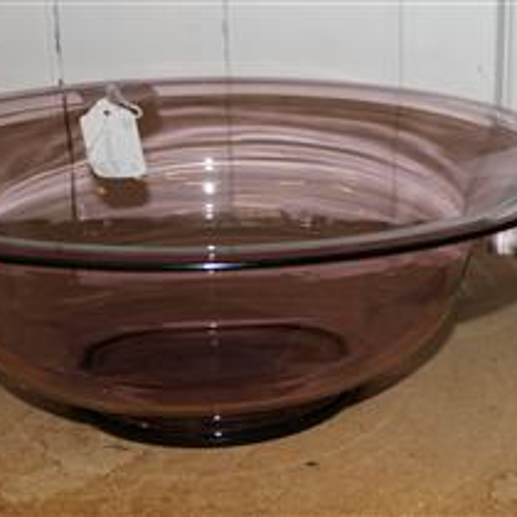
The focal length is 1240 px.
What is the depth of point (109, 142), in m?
0.939
